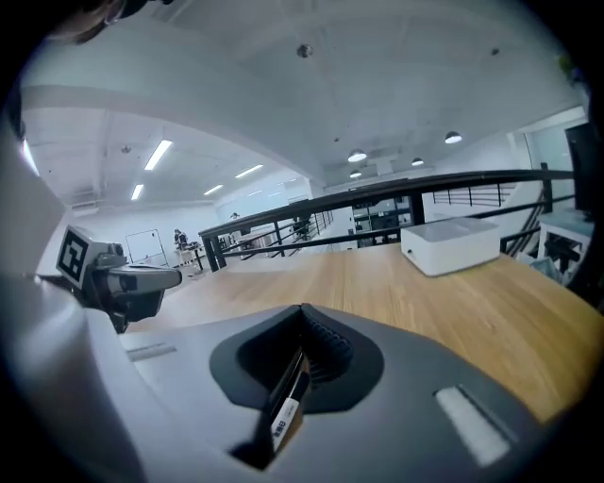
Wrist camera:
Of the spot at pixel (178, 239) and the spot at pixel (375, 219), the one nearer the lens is the spot at pixel (178, 239).
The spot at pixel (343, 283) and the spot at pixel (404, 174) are 7.32m apart.
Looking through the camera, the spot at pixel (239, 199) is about 5.73m away.
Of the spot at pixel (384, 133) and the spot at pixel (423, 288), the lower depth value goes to the spot at pixel (423, 288).
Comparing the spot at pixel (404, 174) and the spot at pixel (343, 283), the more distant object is the spot at pixel (404, 174).
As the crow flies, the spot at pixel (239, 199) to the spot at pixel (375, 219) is 6.41m.
